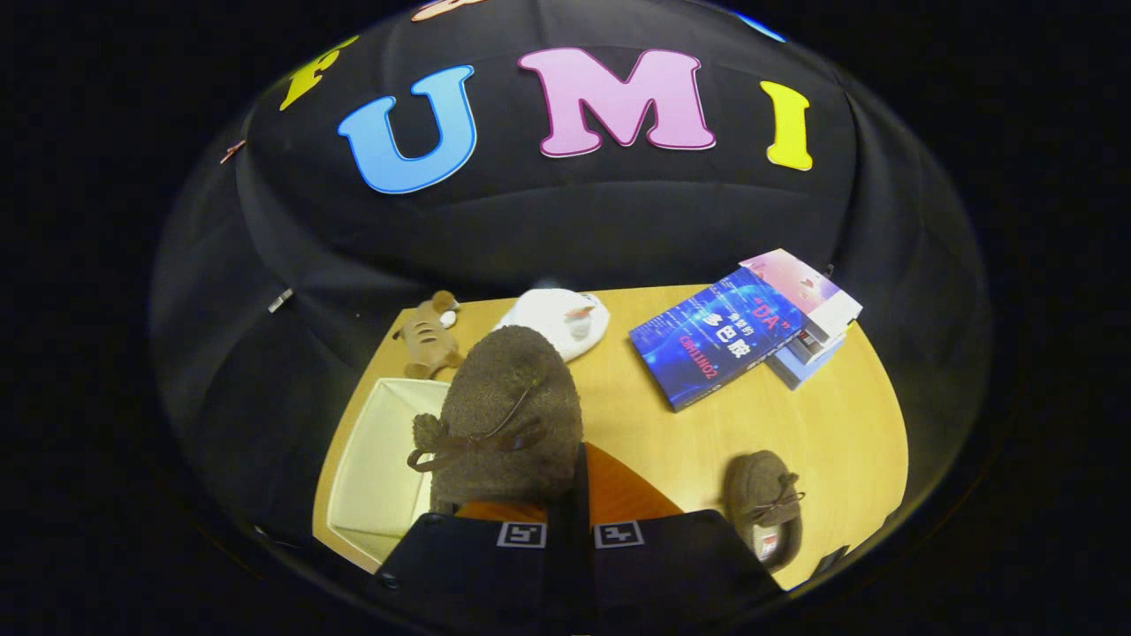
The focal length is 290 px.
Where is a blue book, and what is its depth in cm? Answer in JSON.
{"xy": [716, 340], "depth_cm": 40.2}
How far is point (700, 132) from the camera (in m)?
0.40
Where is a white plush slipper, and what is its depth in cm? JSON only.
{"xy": [566, 321], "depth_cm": 43.3}
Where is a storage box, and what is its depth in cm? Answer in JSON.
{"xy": [376, 477], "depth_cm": 27.1}
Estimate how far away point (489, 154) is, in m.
0.46
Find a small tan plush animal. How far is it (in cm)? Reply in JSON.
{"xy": [429, 336], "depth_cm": 53.7}
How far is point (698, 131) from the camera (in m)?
0.40
